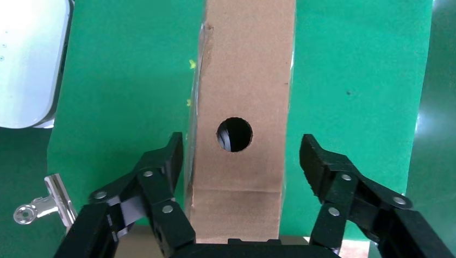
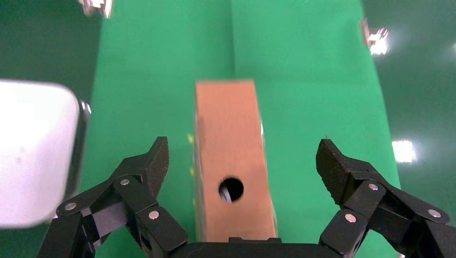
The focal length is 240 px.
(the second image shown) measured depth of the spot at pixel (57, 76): 491 millimetres.
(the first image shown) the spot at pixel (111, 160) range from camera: 406 millimetres.
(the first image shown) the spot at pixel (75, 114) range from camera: 403 millimetres.
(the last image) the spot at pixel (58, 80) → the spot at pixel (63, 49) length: 75 millimetres.
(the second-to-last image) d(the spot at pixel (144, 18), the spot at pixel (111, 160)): 250 millimetres.
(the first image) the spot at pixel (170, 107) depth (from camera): 411 millimetres.
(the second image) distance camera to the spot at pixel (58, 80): 488 millimetres.
